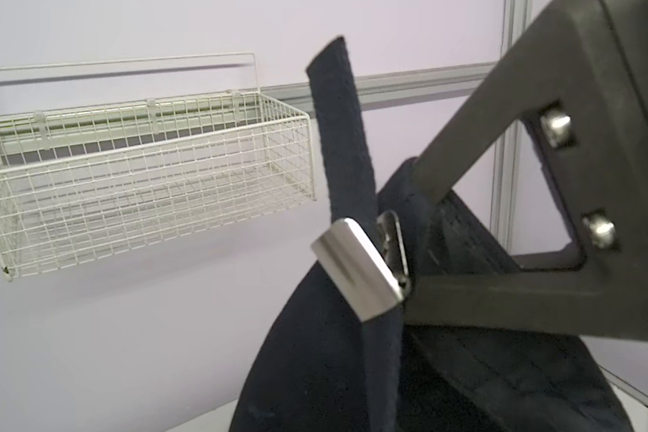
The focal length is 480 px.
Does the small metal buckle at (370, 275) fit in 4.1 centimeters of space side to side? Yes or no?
yes
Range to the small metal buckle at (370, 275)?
11.0 centimeters
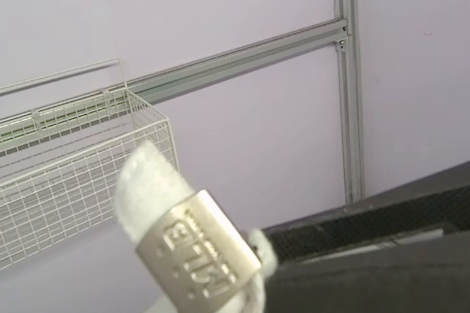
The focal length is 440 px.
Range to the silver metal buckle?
9.3 centimeters
